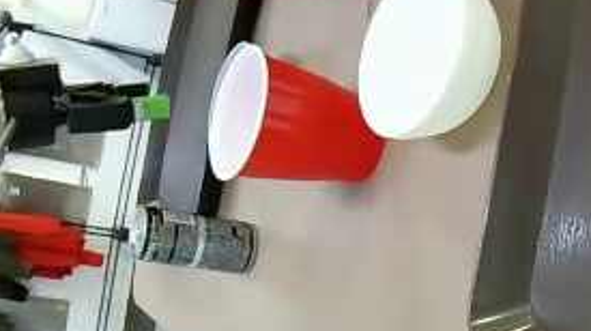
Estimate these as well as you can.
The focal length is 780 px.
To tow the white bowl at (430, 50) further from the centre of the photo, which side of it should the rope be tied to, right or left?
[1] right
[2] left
1
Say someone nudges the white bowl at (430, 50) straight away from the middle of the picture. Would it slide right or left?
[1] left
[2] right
2
